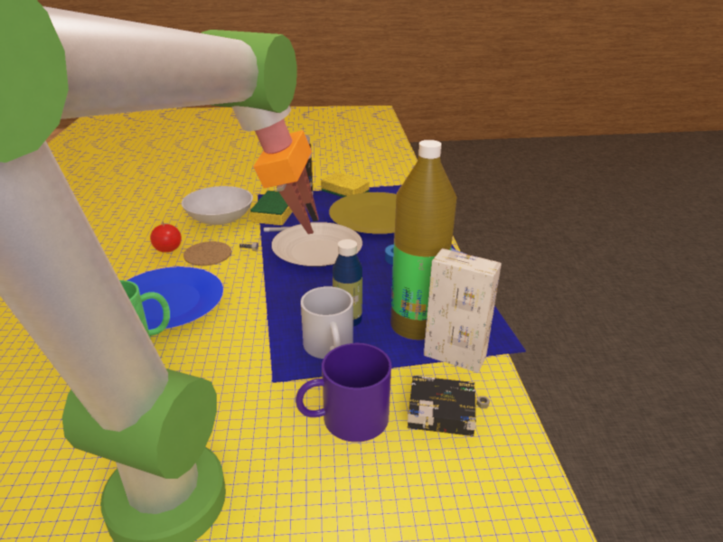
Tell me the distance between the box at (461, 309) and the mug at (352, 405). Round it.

8 inches

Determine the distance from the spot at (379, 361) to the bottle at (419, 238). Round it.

7 inches

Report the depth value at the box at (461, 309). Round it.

31 inches

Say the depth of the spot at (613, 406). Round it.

78 inches

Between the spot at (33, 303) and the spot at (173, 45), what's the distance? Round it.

10 inches

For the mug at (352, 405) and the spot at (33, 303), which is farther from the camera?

The mug at (352, 405)

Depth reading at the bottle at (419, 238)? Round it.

31 inches

